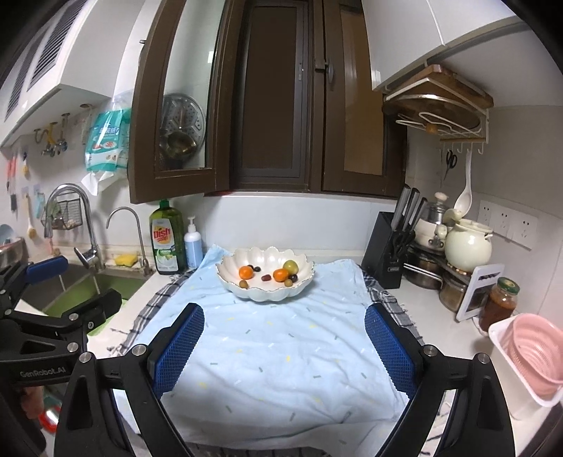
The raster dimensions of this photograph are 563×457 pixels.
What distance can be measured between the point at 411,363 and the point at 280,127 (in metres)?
0.870

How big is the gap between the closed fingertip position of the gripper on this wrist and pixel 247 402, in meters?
0.263

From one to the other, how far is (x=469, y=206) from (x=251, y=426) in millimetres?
751

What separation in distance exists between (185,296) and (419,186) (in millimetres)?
893

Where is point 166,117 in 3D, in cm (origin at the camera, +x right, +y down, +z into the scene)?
(-39.8, -42.2, 56.6)

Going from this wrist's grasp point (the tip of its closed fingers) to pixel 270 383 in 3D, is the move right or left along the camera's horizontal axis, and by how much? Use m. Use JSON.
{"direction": "left", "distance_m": 0.026}

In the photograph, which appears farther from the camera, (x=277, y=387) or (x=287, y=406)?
(x=277, y=387)

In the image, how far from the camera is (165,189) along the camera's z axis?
50.5 centimetres

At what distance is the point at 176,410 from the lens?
0.230 metres

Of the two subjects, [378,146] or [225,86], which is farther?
[378,146]

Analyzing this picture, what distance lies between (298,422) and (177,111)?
0.866 meters

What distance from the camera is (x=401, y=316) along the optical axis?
485 mm

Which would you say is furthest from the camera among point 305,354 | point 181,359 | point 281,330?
point 281,330

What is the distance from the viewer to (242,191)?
0.757 metres

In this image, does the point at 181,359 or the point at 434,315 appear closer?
the point at 181,359

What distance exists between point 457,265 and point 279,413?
1.840 ft

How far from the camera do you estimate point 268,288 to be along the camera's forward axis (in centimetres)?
61.2

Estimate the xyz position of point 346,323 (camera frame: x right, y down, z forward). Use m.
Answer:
(0.145, 0.192, 0.472)

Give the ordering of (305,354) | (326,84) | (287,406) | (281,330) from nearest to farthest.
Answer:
(287,406), (305,354), (281,330), (326,84)

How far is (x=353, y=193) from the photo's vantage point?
785 millimetres

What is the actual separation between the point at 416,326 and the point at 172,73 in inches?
42.18

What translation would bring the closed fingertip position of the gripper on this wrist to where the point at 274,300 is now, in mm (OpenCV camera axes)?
(-27, 108, 396)

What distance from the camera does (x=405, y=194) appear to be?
487mm

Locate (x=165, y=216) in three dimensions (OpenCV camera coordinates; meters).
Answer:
(-0.372, -0.079, 0.601)

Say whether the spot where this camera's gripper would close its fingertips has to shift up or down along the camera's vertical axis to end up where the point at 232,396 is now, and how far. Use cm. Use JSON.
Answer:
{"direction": "down", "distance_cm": 21.2}

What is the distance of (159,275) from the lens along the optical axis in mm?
651

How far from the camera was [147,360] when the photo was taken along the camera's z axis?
0.063 metres
